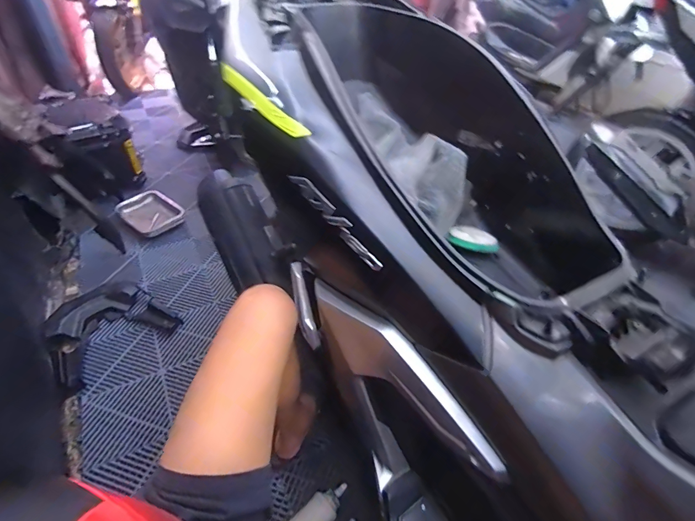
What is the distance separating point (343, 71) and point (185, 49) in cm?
102.4

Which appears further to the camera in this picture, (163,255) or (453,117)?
(163,255)

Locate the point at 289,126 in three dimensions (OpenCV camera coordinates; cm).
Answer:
(-7.6, -17.5, 50.5)

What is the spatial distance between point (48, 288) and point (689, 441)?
1695 millimetres

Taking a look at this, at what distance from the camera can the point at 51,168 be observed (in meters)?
1.352

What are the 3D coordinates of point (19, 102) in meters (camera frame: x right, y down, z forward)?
(-1.202, -0.577, 1.412)

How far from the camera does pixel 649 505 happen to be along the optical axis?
34.5 centimetres

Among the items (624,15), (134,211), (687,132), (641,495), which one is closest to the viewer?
(641,495)

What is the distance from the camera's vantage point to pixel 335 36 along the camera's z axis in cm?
76.4

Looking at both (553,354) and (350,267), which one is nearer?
(553,354)

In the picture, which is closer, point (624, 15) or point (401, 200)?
point (401, 200)

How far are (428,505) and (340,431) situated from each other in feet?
1.398

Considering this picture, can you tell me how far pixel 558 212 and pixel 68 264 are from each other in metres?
1.660

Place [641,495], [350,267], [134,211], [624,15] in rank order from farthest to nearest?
[624,15] → [134,211] → [350,267] → [641,495]

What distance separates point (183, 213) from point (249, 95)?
4.140 ft

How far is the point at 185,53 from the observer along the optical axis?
1.534 metres

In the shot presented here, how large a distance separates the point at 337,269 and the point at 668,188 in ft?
4.130

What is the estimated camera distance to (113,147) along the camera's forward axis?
5.661 feet

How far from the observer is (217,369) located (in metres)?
0.517

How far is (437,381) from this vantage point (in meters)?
0.490

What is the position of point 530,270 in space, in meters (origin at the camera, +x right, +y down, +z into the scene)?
(0.318, 0.018, 0.669)

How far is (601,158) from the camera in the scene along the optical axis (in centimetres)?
130.4

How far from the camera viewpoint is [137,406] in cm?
103.8
